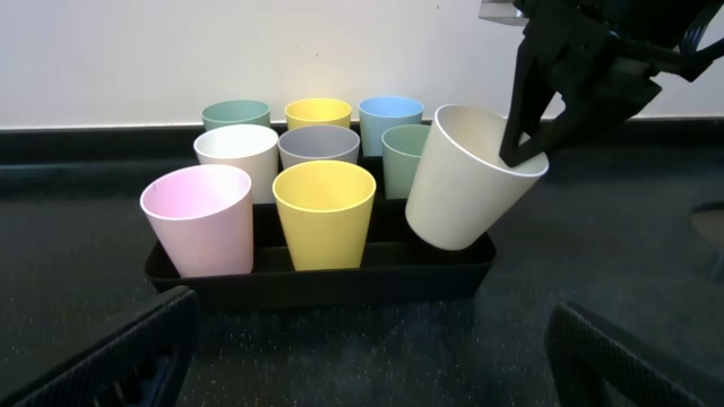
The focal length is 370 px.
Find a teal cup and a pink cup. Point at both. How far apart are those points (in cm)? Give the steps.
Teal cup: at (232, 112), depth ≈ 42.0 cm
Pink cup: at (197, 199), depth ≈ 29.5 cm
Difference across the image ≈ 10.3 cm
Depth difference = 42.0 − 29.5 = 12.5 cm
Straight-line distance = √(difference across the image² + depth difference²) = √(10.3² + 12.5²) = 16.2 cm
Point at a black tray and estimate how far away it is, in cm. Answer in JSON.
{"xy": [411, 271], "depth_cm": 25.9}
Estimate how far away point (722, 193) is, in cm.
43.8
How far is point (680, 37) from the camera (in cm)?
16.6
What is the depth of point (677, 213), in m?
0.399
